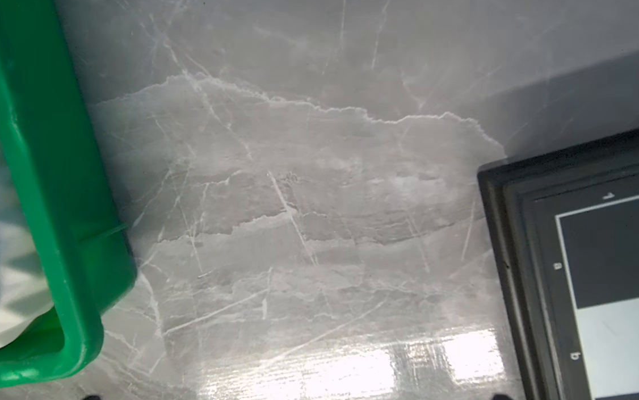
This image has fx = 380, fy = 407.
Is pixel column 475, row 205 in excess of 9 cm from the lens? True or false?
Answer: true
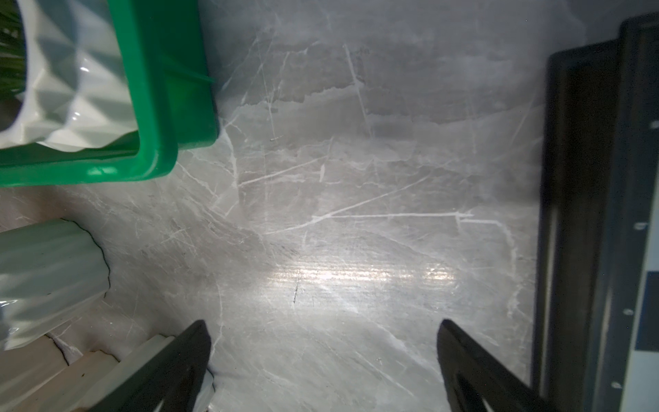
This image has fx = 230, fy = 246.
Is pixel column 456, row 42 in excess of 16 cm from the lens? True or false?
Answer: false
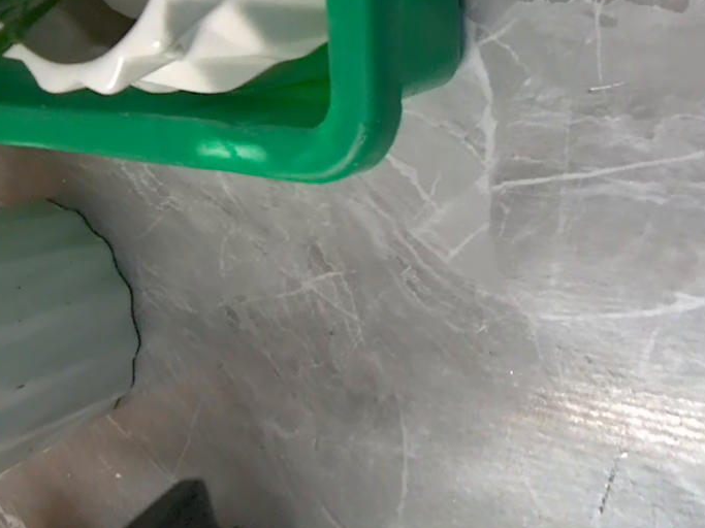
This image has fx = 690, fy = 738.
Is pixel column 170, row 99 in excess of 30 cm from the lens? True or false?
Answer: false
